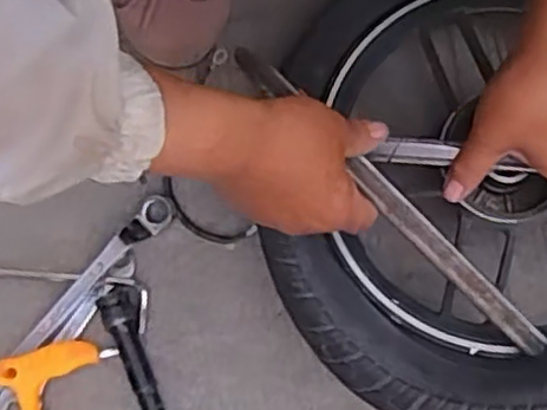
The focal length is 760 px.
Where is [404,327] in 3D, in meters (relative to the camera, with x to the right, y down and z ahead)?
(0.087, 0.080, 0.499)

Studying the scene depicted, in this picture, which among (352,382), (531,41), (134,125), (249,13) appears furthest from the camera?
(249,13)

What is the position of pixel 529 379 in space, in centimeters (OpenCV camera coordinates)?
(15.8, 10.7, 45.9)

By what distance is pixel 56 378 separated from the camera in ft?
1.92

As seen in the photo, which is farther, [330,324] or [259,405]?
[259,405]

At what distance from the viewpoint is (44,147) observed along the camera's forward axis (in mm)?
317

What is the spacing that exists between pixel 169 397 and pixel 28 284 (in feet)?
0.45

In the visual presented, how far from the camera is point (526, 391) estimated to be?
0.45 metres

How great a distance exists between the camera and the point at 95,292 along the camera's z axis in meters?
0.59

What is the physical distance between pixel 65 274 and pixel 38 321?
3.7cm

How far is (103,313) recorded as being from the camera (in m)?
0.58

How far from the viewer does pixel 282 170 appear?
0.40 meters

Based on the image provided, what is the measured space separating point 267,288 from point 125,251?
108 mm

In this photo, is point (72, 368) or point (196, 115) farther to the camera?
point (72, 368)

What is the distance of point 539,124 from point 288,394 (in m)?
0.26

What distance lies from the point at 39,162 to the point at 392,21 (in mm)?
303

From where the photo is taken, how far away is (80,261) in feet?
1.97

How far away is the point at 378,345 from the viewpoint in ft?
1.60

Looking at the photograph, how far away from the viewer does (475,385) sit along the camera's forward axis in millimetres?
467

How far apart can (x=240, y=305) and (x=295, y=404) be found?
0.08 meters

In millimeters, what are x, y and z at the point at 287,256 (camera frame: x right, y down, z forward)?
(11, 34, 515)

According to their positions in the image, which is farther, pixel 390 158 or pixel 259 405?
pixel 259 405

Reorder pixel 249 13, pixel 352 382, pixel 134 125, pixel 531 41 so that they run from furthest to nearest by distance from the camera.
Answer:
1. pixel 249 13
2. pixel 352 382
3. pixel 531 41
4. pixel 134 125
